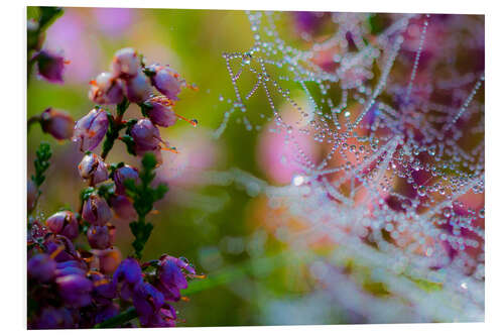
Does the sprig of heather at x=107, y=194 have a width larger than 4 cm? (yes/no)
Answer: no
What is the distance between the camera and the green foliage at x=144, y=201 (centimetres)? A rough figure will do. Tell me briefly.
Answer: That's 7 cm.
